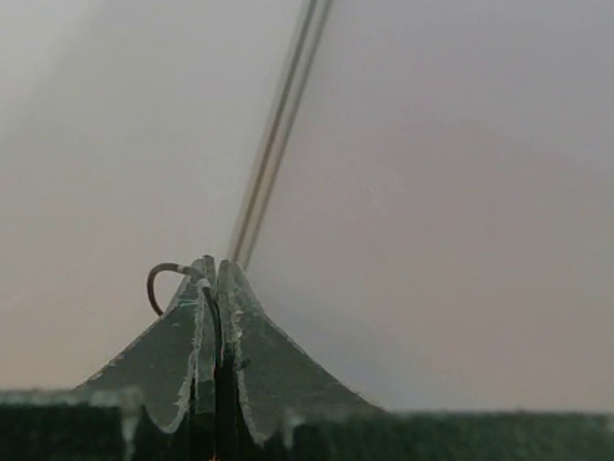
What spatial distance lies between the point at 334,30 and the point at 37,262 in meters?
0.509

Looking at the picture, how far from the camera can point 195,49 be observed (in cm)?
63.9

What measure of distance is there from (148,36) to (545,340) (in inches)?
25.34

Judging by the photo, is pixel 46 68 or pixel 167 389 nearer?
pixel 167 389

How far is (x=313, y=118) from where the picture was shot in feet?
2.968

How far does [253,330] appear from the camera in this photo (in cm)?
10.1

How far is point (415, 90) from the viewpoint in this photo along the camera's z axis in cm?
84.3

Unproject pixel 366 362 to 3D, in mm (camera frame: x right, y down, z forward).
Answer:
(86, 199, 996)

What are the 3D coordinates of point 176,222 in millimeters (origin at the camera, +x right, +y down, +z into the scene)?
(-162, -10, 772)

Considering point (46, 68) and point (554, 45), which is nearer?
point (46, 68)

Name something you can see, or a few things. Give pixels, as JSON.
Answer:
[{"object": "wire", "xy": [152, 272]}]

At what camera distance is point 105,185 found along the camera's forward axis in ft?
1.950

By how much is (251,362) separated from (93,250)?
0.578 metres

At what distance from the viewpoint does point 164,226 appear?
2.455ft

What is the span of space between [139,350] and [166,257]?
72.3 cm

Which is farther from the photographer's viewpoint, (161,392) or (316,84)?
(316,84)

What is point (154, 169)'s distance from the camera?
2.190ft

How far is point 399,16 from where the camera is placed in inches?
32.30
